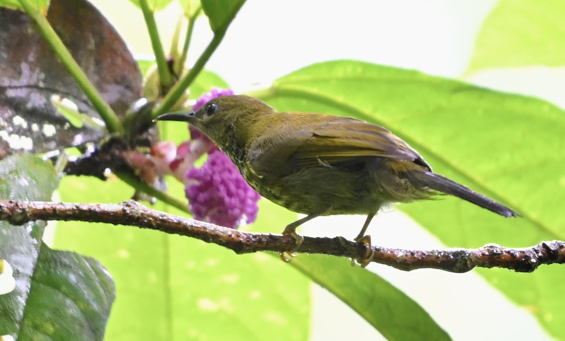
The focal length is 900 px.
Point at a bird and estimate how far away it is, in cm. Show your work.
Pixel: (322, 160)
Edges: (158, 118), (517, 214)
Size in pixels = sqrt((517 - 158)^2 + (214 - 118)^2) = 372 px
Real size: about 13.5 cm
Distance = focal length * real size / size in pixels = 900 * 13.5 / 372 = 32.7 cm
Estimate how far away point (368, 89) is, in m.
0.363
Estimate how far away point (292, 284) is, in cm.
39.6
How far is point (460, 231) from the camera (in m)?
0.375
